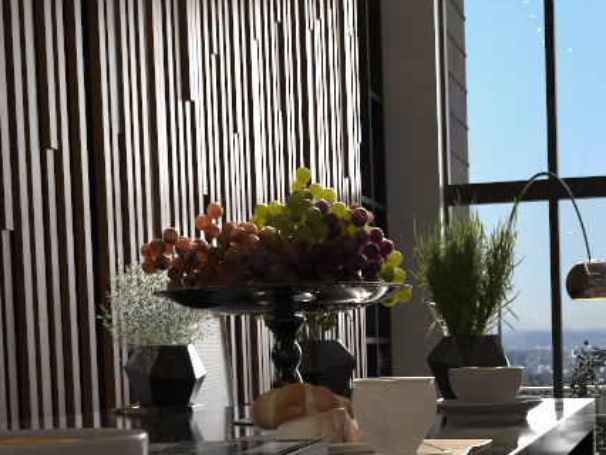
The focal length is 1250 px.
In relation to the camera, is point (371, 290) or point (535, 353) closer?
point (371, 290)

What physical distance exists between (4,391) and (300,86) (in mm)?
3651

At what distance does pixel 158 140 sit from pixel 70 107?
0.68 m

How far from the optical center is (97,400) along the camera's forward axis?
449 cm

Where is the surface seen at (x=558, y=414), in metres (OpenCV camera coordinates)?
(0.35, 0.26, 1.70)

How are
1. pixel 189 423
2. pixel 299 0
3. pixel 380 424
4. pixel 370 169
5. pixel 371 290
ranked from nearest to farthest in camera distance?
pixel 380 424, pixel 371 290, pixel 189 423, pixel 299 0, pixel 370 169

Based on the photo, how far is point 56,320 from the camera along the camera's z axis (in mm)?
4296

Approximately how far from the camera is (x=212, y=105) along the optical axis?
19.3 ft

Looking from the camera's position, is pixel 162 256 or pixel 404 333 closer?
pixel 162 256

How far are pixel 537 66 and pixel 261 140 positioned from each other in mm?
3999

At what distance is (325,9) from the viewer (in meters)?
7.82

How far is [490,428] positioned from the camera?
4.77 feet

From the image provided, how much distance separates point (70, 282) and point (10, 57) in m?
0.76

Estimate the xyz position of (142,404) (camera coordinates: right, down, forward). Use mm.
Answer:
(-281, 312, 2200)

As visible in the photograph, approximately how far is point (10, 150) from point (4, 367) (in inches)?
27.5

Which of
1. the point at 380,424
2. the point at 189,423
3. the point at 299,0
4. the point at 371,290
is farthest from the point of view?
the point at 299,0

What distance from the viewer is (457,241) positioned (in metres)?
2.03

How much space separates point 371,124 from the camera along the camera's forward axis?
32.5 feet

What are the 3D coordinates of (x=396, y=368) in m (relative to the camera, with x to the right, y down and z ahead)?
(0.73, 1.11, 9.71)

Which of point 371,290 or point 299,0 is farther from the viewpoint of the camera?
point 299,0

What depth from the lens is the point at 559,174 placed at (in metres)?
9.73

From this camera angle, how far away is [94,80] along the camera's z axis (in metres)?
4.74

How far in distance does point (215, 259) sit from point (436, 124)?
8.20 metres
